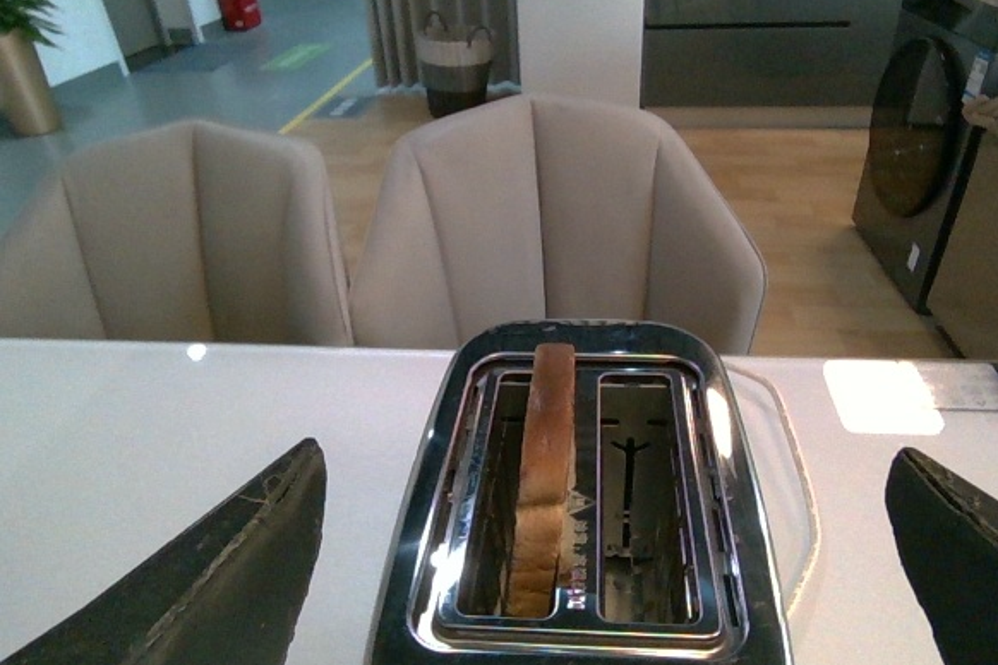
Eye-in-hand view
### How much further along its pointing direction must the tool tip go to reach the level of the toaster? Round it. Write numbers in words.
Seven centimetres.

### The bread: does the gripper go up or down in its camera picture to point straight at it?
Down.

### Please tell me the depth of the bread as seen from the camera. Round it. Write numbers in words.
Twenty-seven centimetres.

